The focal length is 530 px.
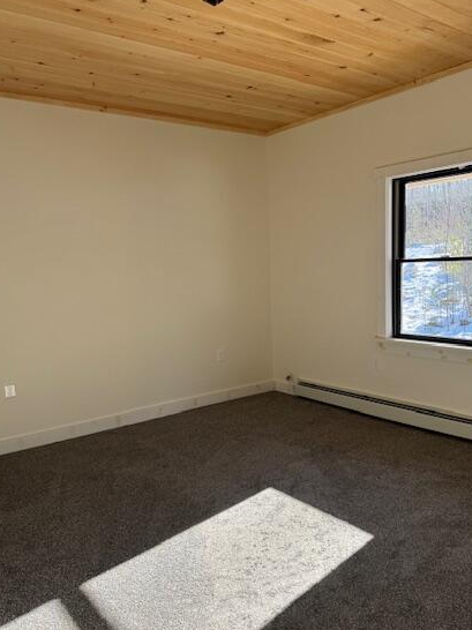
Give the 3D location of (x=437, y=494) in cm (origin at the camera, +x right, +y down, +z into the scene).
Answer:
(117, 104, 308)

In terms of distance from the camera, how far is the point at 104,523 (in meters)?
2.86

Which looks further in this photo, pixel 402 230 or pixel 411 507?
pixel 402 230

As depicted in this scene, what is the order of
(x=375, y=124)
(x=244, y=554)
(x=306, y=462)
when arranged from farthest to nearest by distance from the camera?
(x=375, y=124) > (x=306, y=462) > (x=244, y=554)

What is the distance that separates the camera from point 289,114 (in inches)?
189

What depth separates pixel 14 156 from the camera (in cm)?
395

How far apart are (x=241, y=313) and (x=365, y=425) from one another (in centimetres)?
169

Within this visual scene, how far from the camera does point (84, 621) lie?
82.0 inches

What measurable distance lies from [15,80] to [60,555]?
306cm

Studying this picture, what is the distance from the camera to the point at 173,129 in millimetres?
4781

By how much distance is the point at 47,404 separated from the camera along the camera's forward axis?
13.8ft

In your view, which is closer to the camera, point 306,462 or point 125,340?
point 306,462

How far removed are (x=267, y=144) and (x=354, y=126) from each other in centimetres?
114

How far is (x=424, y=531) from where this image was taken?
2681 mm

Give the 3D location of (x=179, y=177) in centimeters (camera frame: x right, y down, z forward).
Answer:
(-52, -125, 484)

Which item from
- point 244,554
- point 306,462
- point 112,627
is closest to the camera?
point 112,627

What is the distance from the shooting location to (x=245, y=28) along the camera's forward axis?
9.71ft

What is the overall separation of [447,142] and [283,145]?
1.79 m

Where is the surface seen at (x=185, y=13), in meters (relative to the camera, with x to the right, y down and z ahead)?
(-0.26, -1.56, 2.75)

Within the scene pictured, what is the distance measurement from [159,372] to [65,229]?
59.4 inches

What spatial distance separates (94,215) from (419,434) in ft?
10.2

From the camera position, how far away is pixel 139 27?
288 cm
